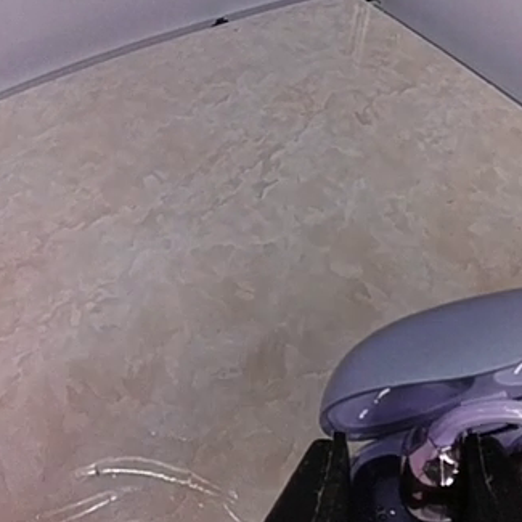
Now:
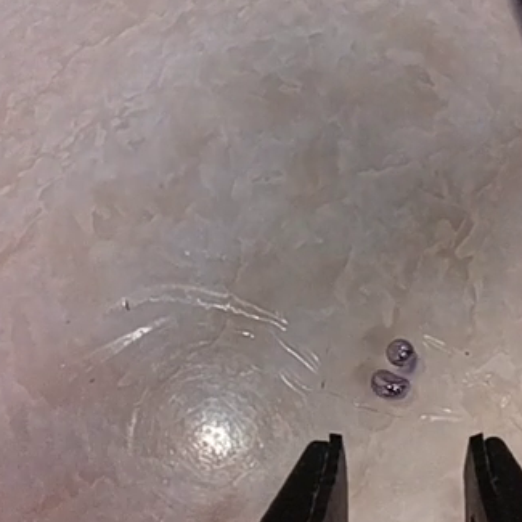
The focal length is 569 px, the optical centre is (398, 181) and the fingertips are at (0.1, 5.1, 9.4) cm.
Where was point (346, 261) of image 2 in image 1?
[290, 450]
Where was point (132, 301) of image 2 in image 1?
[102, 468]
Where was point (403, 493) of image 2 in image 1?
out of view
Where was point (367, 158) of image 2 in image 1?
[310, 362]
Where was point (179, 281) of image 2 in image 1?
[144, 456]
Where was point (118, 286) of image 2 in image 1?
[89, 454]
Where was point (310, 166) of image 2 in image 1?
[261, 365]
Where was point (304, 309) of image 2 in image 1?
[253, 487]
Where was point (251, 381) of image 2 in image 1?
out of view
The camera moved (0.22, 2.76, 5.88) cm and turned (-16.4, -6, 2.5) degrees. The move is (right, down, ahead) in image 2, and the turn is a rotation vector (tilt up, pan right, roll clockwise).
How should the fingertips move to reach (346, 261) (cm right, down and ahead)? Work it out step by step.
Match in image 1: (290, 450)
Lens distortion: too large to triangulate
Depth by eye: about 30.2 cm
Right of the camera = (x - centre x) * depth / focal length = (346 - 398) * 30.2 / 569 = -2.8 cm
Down from the camera = (y - centre y) * depth / focal length = (261 - 181) * 30.2 / 569 = 4.2 cm
From the fingertips = (right, down, depth) - fingertips = (-2.8, 4.2, 30.2) - (0.1, 5.1, 9.4) = (-2.9, -0.9, 20.8) cm
Between the fingers? no
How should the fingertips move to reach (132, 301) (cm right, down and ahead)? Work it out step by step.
Match in image 1: (102, 468)
Lens distortion: too large to triangulate
Depth by eye: about 28.0 cm
Right of the camera: about -14.4 cm
Down from the camera: about 6.5 cm
From the fingertips = (right, down, depth) - fingertips = (-14.4, 6.5, 28.0) - (0.1, 5.1, 9.4) = (-14.5, 1.4, 18.6) cm
Between the fingers? no
